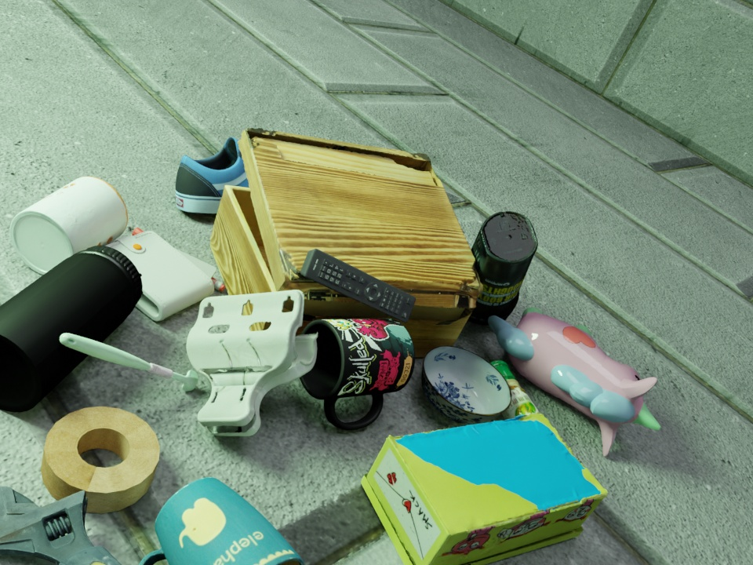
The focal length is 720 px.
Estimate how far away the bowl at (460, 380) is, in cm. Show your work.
Opposite edges: (422, 387), (509, 387)
Physical size across the line of sight: about 10.2 cm
Apparent size = 509 - 422 = 87 px
Depth = focal length * physical size / apparent size = 720 * 10.2 / 87 = 84.4 cm
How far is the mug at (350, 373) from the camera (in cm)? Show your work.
Opposite edges: (301, 376), (411, 375)
Physical size across the line of sight: about 11.7 cm
Apparent size = sqrt((411 - 301)^2 + (376 - 375)^2) = 110 px
Depth = focal length * physical size / apparent size = 720 * 11.7 / 110 = 76.6 cm
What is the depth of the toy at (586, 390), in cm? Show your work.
Opposite edges: (488, 318), (659, 427)
Physical size across the line of sight: about 26.3 cm
Apparent size = sqrt((659 - 488)^2 + (427 - 318)^2) = 203 px
Depth = focal length * physical size / apparent size = 720 * 26.3 / 203 = 93.3 cm
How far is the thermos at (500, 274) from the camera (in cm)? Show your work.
Opposite edges: (517, 213), (476, 322)
Physical size across the line of sight: about 15.7 cm
Apparent size = sqrt((517 - 476)^2 + (322 - 213)^2) = 116 px
Depth = focal length * physical size / apparent size = 720 * 15.7 / 116 = 97.4 cm
